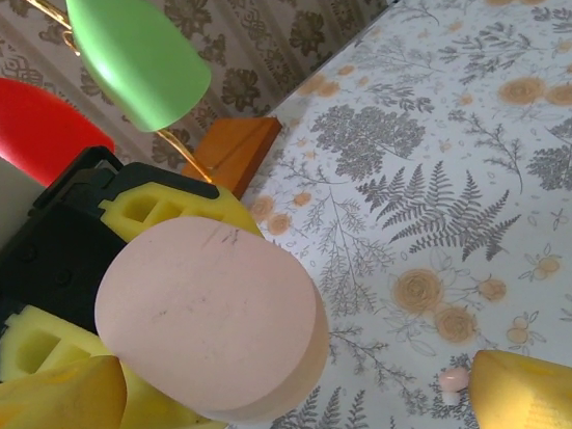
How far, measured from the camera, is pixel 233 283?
0.091 meters

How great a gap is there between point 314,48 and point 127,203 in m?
0.610

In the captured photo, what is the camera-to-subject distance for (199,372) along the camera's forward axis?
3.20 inches

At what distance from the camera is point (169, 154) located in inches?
25.13

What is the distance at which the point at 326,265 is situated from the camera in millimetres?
396

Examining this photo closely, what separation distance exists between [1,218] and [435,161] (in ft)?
1.209

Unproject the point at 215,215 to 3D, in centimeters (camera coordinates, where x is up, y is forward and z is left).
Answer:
(0.0, 12.8, 2.2)

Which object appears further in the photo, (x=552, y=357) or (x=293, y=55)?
(x=293, y=55)

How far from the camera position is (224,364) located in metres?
0.081

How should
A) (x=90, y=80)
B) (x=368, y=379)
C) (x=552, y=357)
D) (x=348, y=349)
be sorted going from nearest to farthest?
(x=552, y=357)
(x=368, y=379)
(x=348, y=349)
(x=90, y=80)

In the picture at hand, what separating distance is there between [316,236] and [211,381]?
34.6 cm

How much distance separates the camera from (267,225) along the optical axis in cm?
46.5

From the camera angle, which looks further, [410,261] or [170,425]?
[410,261]

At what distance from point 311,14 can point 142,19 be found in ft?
1.340

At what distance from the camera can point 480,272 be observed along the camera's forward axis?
322 millimetres

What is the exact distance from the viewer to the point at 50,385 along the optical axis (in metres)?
0.076

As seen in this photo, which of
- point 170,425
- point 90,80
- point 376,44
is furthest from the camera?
point 376,44

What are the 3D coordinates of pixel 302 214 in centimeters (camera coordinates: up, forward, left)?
(0.0, 44.9, -1.9)

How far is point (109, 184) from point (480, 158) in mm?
349

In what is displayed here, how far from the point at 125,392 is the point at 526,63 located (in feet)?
1.591

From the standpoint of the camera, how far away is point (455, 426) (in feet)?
0.885

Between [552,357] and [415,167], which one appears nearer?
[552,357]

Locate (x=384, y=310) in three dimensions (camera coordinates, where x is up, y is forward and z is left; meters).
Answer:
(-0.081, 0.341, -0.084)
